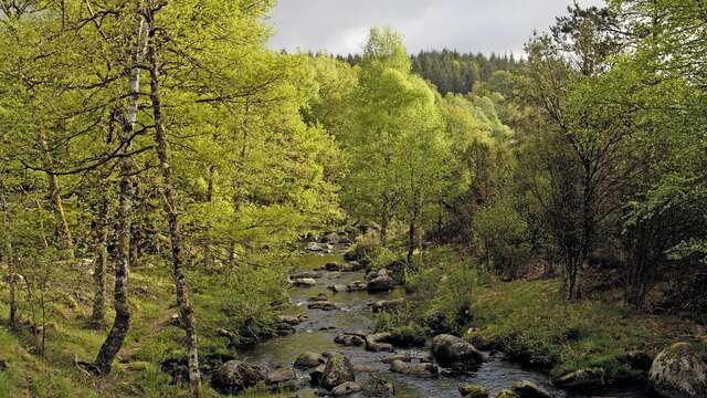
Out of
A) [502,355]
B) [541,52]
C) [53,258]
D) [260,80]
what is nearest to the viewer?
[53,258]

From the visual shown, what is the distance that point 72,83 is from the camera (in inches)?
503

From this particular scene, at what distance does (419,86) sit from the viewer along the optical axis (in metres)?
40.6

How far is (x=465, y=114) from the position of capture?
2276 inches

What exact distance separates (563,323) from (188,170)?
1299 cm

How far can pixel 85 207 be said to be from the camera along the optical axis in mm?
13195

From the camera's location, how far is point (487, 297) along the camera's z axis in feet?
74.3

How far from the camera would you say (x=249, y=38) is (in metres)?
17.4

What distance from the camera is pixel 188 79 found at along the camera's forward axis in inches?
503

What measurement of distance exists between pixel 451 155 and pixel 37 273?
2588 centimetres

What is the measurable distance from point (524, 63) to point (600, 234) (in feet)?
25.5

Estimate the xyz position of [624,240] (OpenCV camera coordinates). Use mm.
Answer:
(9487, 1449, 18781)

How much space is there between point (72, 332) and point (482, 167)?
2408 centimetres

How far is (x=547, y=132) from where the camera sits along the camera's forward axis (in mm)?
21047

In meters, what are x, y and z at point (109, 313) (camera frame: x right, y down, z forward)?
(-8.12, 3.81, 17.89)

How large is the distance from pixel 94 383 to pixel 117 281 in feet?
7.30

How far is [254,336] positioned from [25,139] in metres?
10.7

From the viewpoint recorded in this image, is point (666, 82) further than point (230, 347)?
No

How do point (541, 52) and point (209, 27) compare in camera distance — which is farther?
point (541, 52)

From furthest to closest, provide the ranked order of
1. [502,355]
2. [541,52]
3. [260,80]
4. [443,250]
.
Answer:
1. [443,250]
2. [541,52]
3. [502,355]
4. [260,80]

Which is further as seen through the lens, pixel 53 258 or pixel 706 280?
pixel 706 280

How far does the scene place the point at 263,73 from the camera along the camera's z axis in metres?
15.4

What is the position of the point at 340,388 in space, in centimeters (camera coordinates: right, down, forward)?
(-35, 527, 1492)
